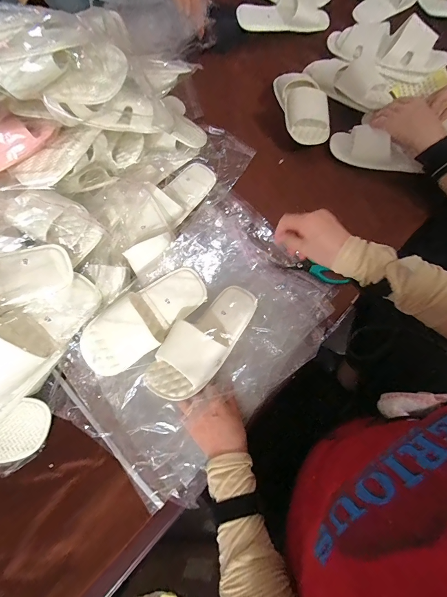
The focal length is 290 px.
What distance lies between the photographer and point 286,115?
0.68 metres

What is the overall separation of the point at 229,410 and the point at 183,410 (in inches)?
2.94

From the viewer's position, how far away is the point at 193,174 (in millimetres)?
649

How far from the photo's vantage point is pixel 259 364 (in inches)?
19.09

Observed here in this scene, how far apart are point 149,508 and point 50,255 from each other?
415 millimetres

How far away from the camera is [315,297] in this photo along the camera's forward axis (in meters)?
0.46

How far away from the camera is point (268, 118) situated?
2.373ft

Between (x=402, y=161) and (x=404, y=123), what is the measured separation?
7.2 cm

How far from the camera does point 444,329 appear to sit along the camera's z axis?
367mm

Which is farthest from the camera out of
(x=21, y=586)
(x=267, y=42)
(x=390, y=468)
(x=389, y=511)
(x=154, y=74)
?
(x=267, y=42)

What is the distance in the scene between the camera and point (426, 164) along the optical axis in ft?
1.99

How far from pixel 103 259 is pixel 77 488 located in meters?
0.37

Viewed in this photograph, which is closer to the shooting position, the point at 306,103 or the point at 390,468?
the point at 390,468

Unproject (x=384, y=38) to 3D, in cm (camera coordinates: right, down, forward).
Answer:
(40.7, -65.6, 74.1)

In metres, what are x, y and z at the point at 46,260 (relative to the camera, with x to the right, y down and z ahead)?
(-0.290, -0.062, 0.481)

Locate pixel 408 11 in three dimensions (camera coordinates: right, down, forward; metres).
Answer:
(0.541, -0.838, 0.860)

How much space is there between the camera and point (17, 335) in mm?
460

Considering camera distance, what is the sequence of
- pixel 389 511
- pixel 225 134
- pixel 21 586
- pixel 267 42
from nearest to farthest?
pixel 389 511 → pixel 21 586 → pixel 225 134 → pixel 267 42

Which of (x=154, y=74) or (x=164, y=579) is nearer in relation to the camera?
(x=154, y=74)

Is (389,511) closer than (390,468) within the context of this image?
Yes

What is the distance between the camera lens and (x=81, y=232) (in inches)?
20.12

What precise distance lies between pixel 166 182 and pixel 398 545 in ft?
2.09

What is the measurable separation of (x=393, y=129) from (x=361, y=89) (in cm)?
15.6
